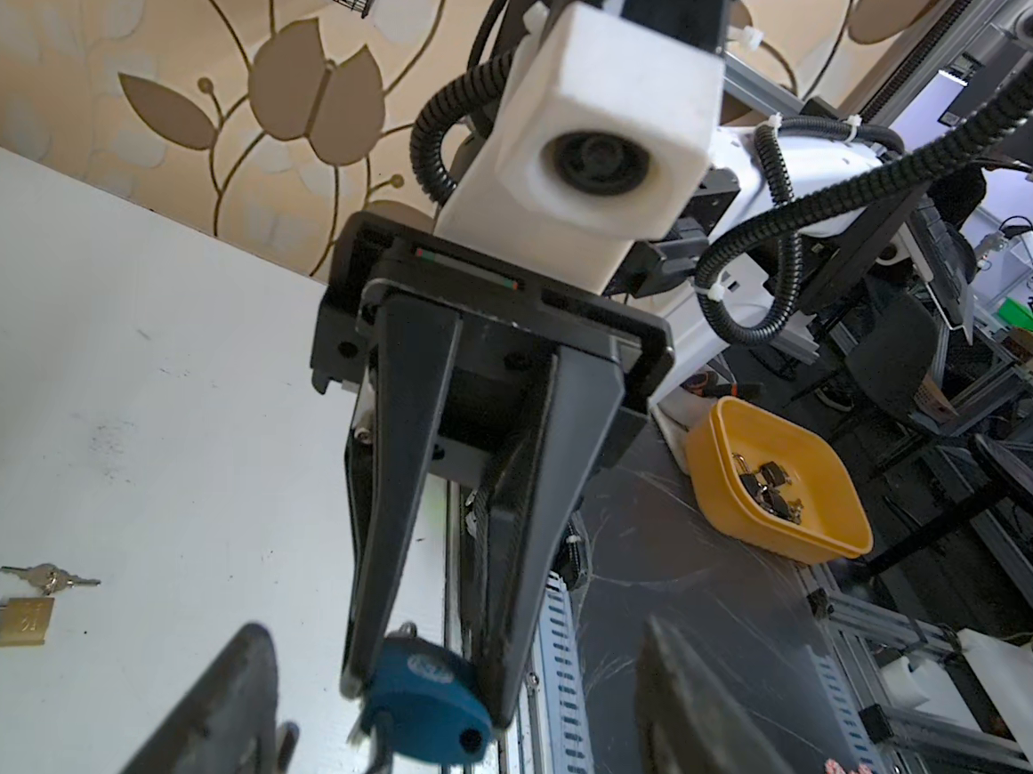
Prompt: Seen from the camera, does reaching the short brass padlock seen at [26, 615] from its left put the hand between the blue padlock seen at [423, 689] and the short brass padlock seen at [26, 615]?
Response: no

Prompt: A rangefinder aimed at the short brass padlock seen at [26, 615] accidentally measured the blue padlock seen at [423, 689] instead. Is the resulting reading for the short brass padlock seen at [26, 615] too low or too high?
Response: too low

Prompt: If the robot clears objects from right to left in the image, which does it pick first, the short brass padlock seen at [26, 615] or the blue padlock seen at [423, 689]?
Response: the blue padlock

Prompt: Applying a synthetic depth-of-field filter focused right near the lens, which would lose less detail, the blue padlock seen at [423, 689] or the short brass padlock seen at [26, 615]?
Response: the blue padlock

